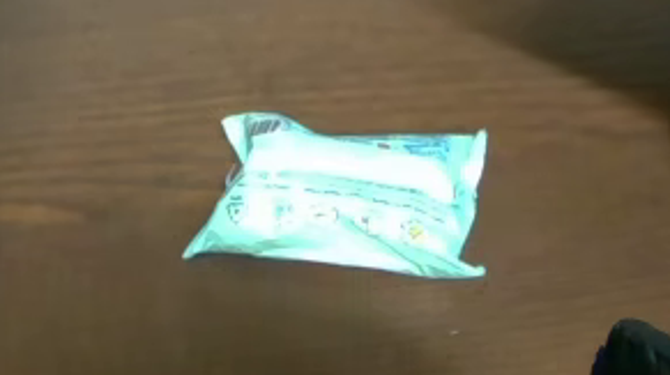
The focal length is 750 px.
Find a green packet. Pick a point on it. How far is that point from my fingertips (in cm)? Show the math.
Where the fingertips would meet: pixel (226, 361), depth: about 9.5 cm
Green packet: pixel (351, 201), depth: about 31.9 cm
Ahead = object depth - fingertip depth = 31.9 - 9.5 = 22.4 cm
Right of the fingertips: about 5.1 cm
Down from the fingertips: about 1.1 cm
Straight-line distance = sqrt(ahead^2 + right^2 + down^2) = sqrt(22.4^2 + 5.1^2 + 1.1^2) = 23.0 cm
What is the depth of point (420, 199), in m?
0.323
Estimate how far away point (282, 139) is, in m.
0.337
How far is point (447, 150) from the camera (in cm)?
34.2
